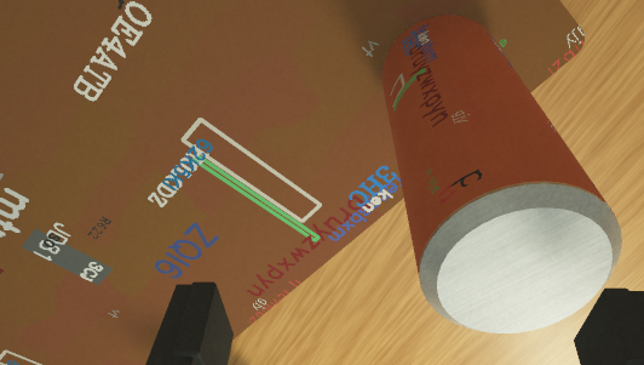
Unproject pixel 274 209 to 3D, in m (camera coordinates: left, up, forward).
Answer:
(0.025, -0.015, 0.289)

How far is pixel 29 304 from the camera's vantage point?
33.3 centimetres

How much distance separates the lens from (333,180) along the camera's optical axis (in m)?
0.278

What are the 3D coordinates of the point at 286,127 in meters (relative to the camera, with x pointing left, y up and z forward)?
(0.017, 0.026, 0.262)

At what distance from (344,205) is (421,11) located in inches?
4.23

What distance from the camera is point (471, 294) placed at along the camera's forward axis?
0.448 feet

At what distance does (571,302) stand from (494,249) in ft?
0.104

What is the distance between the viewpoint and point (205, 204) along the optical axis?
0.945 feet

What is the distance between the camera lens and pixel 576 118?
10.09 inches

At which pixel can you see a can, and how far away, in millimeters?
[490,186], 125 millimeters

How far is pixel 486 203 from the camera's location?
123mm

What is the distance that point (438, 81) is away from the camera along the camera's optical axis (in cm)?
17.8

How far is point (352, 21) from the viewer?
232 mm
